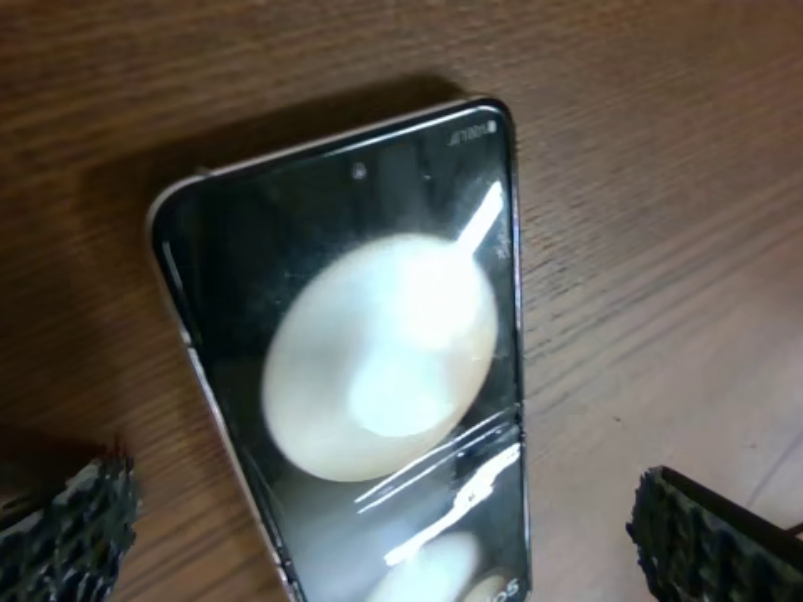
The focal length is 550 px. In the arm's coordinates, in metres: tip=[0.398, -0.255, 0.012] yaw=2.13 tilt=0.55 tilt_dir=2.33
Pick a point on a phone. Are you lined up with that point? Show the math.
Phone: pixel (333, 244)
Going straight down, the gripper lands at: (341, 441)
Error right in the image ≈ -0.002 m
Error up in the image ≈ 0.042 m
Image right, in the arm's axes = (cos(yaw), sin(yaw)) = (cos(2.13), sin(2.13)) = (-0.531, 0.848)
Image up, in the arm's axes = (-sin(yaw), cos(yaw)) = (-0.848, -0.531)
Move = error right · image right + error up · image up = -0.002 · (-0.531, 0.848) + 0.042 · (-0.848, -0.531) = (-0.035, -0.024) m
New position = tip + move = (0.398, -0.255) + (-0.035, -0.024) = (0.363, -0.279) m
Length of the move = √((-0.035)² + (-0.024)²) = 0.042 m
Lined up (within 0.02 m)? 0.042 ≥ 0.02, so no
